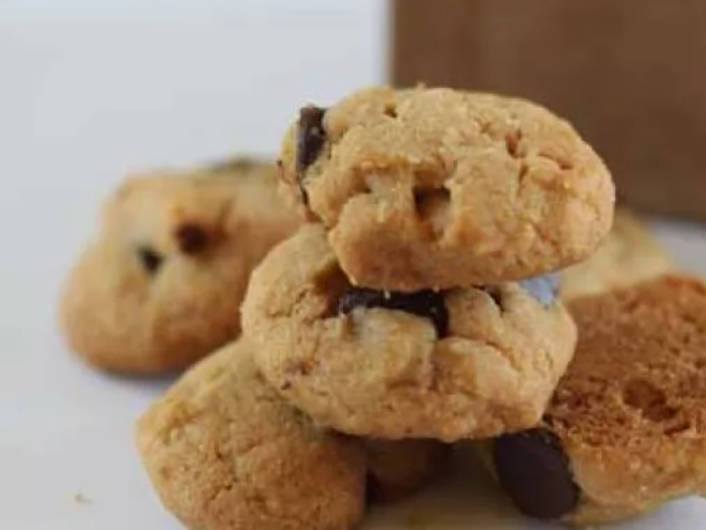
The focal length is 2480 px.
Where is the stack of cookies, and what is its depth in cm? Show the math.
Position in the image: (426, 262)
Endpoints: (331, 427), (523, 101)
Span in the image = √((523 − 331)² + (427 − 101)²) = 378 px
Actual span ≈ 5.1 cm
Depth = focal length × actual span / span in the image = 2480 × 5.1 / 378 = 33.5 cm
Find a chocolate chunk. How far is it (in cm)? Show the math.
Position in the image: (401, 303)
Endpoints: (342, 294), (448, 313)
Span in the image = √((448 − 342)² + (313 − 294)²) = 108 px
Actual span ≈ 1.5 cm
Depth = focal length × actual span / span in the image = 2480 × 1.5 / 108 = 34.4 cm
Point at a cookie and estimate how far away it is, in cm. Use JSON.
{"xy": [664, 402], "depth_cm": 35.4}
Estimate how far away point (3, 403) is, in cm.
38.8
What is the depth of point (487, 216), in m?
0.33
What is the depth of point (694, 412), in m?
0.35
